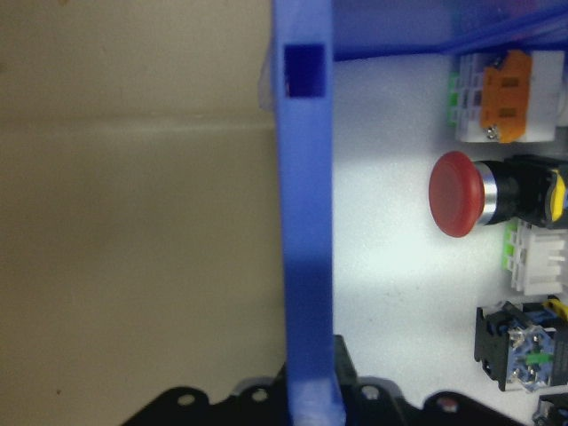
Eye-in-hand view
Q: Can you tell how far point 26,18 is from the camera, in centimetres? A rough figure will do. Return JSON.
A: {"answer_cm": 25}
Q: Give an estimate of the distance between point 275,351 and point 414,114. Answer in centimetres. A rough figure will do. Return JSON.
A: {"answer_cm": 19}
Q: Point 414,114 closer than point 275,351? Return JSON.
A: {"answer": true}
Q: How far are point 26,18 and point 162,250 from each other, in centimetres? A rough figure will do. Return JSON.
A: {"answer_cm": 16}
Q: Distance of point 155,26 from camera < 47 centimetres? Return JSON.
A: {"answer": true}
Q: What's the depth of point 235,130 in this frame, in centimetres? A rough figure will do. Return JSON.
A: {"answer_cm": 27}
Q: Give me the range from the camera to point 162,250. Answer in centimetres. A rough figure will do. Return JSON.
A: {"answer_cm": 28}
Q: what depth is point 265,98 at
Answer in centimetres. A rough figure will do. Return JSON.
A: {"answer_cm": 26}
